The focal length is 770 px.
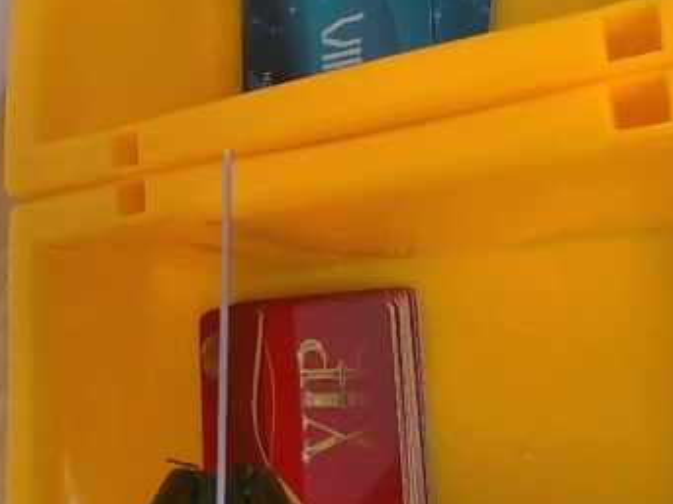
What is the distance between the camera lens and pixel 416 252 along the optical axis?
193mm

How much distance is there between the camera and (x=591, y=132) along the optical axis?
11.3 cm

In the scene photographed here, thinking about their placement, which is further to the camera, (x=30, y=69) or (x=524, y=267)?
(x=524, y=267)

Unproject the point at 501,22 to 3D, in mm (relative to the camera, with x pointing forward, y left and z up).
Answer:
(200, -41, 58)

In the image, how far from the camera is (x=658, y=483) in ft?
0.573

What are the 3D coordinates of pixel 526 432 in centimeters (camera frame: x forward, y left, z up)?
(18.6, -4.3, -4.1)

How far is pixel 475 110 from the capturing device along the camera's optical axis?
0.394 feet

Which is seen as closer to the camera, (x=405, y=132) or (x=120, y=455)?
(x=405, y=132)

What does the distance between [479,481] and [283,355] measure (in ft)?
0.179

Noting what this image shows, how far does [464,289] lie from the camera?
0.639ft

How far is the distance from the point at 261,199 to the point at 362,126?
0.022 m

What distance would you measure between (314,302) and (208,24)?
0.297 ft

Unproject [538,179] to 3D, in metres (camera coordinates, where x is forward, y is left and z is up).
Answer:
(0.129, -0.032, 0.012)

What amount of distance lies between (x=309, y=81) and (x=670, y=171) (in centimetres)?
5.9

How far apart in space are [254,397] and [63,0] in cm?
10.6

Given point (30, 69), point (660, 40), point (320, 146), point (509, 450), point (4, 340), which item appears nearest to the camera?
point (660, 40)

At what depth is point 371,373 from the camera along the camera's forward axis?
184 millimetres

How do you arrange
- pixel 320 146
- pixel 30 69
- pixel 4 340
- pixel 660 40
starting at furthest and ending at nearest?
1. pixel 4 340
2. pixel 30 69
3. pixel 320 146
4. pixel 660 40

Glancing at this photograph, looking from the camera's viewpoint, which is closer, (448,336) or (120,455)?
(120,455)

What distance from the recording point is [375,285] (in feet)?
0.658

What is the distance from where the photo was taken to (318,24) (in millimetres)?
215

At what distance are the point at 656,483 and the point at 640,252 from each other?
49 mm

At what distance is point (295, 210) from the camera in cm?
13.9
